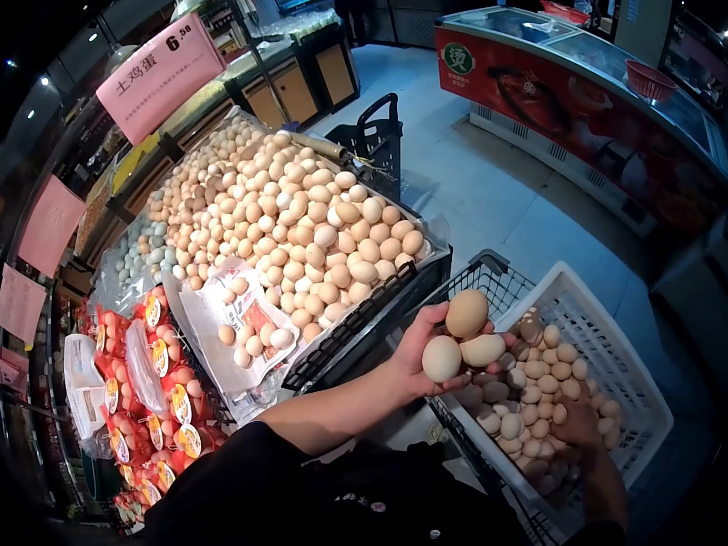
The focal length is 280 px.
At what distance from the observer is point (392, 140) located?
43.59 inches

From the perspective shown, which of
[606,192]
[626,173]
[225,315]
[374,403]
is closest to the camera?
[374,403]

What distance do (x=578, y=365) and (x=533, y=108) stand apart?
53.78 inches

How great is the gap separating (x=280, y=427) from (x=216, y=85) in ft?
7.04

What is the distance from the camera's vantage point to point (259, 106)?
1.64m

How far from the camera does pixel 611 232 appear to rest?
1.21 m

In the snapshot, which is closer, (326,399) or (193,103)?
(326,399)

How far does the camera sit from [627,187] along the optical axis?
96.5 centimetres

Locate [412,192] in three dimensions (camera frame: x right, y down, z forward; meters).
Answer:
(0.290, -0.486, 1.627)

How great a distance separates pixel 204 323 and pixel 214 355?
0.344 feet

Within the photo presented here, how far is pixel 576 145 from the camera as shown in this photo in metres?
1.08

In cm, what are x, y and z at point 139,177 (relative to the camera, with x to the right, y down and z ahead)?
(-149.6, -60.1, 130.8)

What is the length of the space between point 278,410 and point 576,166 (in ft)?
5.89

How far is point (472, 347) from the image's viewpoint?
272 mm

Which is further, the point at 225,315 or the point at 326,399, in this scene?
the point at 225,315

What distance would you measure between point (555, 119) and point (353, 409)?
161.3 cm

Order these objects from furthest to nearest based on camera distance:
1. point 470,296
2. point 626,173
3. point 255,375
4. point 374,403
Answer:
point 626,173
point 255,375
point 374,403
point 470,296

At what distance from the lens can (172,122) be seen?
4.779 feet

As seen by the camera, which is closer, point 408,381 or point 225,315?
point 408,381

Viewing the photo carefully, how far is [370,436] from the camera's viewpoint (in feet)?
3.64

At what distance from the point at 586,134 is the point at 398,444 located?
1.73m

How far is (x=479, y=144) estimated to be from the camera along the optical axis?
164.4cm

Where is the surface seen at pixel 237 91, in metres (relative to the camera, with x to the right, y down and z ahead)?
(-0.912, -1.233, 1.495)
